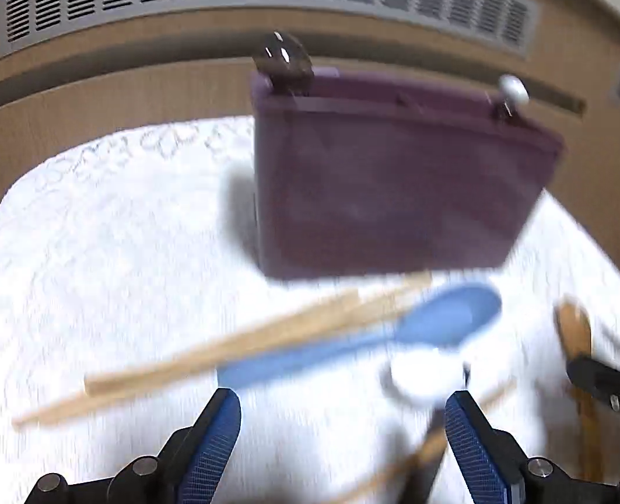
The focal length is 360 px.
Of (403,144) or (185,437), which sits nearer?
(185,437)

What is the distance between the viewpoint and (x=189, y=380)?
158mm

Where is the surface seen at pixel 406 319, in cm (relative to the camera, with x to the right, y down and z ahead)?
(5.3, 3.7, 19.0)

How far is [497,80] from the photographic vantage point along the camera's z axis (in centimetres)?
36.7

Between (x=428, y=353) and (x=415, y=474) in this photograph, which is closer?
(x=415, y=474)

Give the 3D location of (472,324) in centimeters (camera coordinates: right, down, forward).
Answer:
(9.0, 3.9, 18.3)

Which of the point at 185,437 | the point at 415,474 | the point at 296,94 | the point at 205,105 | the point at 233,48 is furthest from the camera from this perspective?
the point at 205,105

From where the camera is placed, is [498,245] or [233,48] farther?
[233,48]

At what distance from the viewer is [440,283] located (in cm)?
22.2

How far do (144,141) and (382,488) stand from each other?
0.347 metres

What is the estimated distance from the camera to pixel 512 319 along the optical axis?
0.668 feet

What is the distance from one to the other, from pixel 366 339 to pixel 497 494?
4.86 inches

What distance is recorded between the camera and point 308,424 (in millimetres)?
146

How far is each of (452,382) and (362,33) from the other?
32.7 centimetres

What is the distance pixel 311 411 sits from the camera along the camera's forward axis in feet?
0.495

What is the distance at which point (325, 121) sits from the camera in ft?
0.488

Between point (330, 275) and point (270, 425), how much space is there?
0.097m

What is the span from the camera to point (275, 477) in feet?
0.414

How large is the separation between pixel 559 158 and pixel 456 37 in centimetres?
23.0

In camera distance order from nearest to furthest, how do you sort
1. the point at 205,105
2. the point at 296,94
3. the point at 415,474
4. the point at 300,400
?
the point at 415,474, the point at 300,400, the point at 296,94, the point at 205,105

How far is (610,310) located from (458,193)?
187 millimetres

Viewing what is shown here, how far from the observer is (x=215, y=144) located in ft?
1.063

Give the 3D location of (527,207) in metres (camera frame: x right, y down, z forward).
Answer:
(0.139, -0.033, 0.202)
